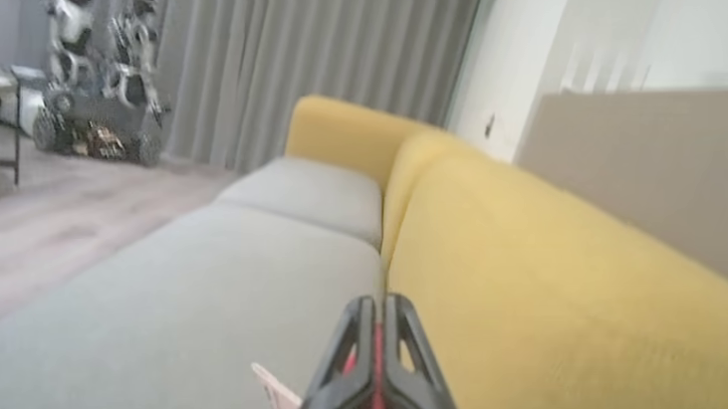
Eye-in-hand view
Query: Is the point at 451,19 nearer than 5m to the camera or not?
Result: yes
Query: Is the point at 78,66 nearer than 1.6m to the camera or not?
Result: no
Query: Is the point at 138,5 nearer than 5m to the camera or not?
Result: yes
